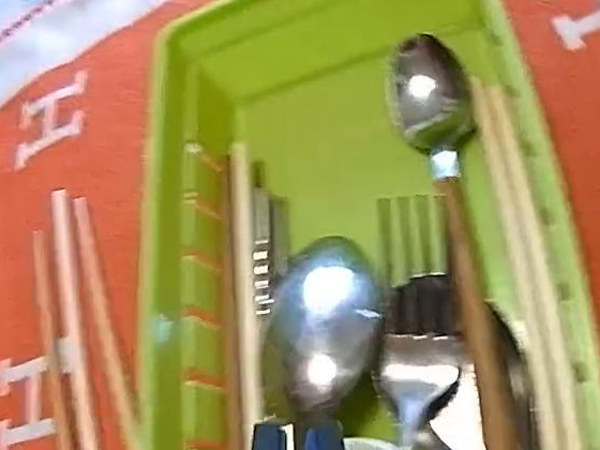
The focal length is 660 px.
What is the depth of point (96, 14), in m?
0.343
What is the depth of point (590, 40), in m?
0.199
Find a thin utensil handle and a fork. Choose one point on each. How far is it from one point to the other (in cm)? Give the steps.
Thin utensil handle: pixel (466, 274), depth: about 17.6 cm
Fork: pixel (419, 366), depth: about 17.4 cm
Gap across the image: about 2.8 cm
Depth gap = 17.6 - 17.4 = 0.2 cm
Straight-line distance = sqrt(gap across the image^2 + depth gap^2) = sqrt(2.8^2 + 0.2^2) = 2.8 cm
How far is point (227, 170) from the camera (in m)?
0.237
